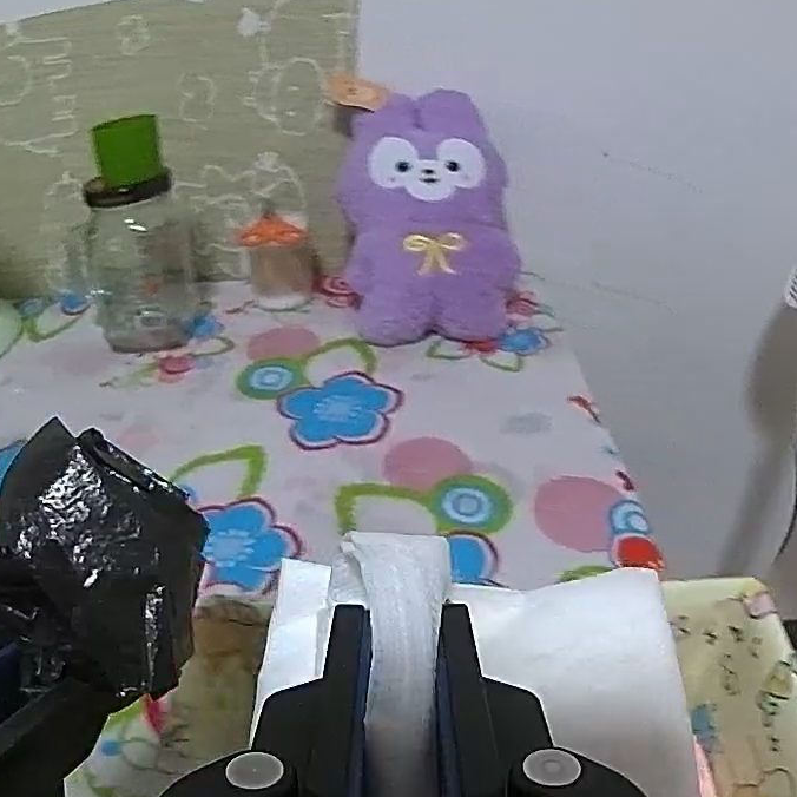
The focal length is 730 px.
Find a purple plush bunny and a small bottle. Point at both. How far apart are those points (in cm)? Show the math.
Purple plush bunny: pixel (428, 225), depth ≈ 53.2 cm
Small bottle: pixel (278, 261), depth ≈ 58.7 cm
Difference across the image ≈ 12.3 cm
Depth difference = 58.7 - 53.2 = 5.5 cm
Straight-line distance = √(difference across the image² + depth difference²) = √(12.3² + 5.5²) = 13.5 cm
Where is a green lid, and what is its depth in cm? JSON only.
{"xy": [129, 152], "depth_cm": 47.8}
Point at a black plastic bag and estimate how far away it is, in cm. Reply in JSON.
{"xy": [97, 567], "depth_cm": 12.3}
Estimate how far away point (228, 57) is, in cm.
55.7
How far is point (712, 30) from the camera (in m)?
0.55
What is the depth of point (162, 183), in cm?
50.2
